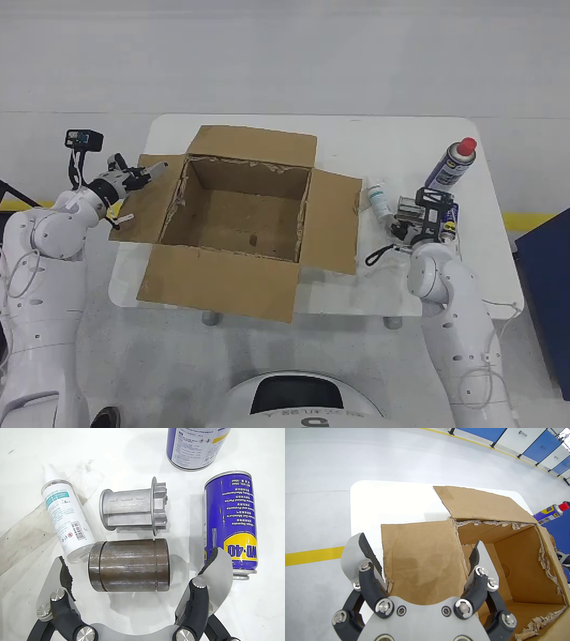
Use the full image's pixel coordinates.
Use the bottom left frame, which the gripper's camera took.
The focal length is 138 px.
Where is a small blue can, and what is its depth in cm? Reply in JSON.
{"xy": [231, 524], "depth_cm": 11.5}
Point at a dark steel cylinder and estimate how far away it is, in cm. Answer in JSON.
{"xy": [128, 567], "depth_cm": 10.7}
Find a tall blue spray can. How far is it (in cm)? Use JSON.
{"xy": [194, 433], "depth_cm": 12.0}
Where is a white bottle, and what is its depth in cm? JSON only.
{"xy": [65, 518], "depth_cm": 14.8}
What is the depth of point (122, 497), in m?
0.134
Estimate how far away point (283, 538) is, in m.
0.144
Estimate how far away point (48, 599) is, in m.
0.082
